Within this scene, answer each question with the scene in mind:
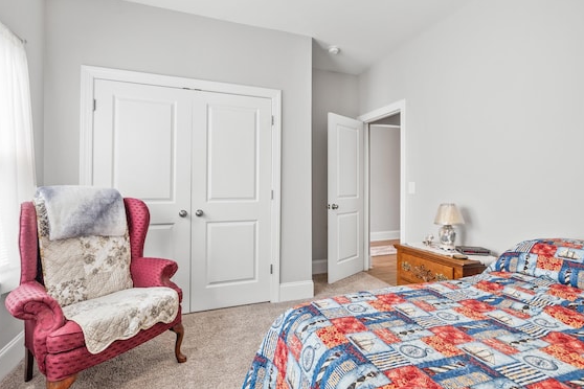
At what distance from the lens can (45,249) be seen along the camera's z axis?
5.98ft

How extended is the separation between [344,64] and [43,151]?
3190mm

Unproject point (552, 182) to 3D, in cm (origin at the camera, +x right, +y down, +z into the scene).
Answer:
(169, -8, 209)

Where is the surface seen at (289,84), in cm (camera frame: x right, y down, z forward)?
(-3, -108, 308)

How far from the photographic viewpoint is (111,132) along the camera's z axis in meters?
2.51

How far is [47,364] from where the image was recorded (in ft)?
4.71

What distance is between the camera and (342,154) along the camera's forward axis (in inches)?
146

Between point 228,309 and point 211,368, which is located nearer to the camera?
point 211,368

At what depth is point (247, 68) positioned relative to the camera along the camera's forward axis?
9.62 ft

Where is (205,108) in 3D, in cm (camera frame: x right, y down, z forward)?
(-76, -76, 277)

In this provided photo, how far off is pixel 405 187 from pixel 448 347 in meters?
2.54

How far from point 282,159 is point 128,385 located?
206 cm

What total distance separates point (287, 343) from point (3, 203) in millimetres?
1828

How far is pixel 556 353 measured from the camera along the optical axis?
986mm

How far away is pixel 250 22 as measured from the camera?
9.42 feet

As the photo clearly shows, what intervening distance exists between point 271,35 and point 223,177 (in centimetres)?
144

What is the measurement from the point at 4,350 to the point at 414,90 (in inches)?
148

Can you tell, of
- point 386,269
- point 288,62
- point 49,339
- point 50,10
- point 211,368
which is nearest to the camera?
point 49,339

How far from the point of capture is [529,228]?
2.23 m

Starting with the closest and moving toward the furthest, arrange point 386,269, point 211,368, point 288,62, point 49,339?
point 49,339 < point 211,368 < point 288,62 < point 386,269

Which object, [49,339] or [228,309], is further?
[228,309]

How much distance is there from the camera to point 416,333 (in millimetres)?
1095

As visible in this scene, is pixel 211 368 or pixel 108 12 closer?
pixel 211 368
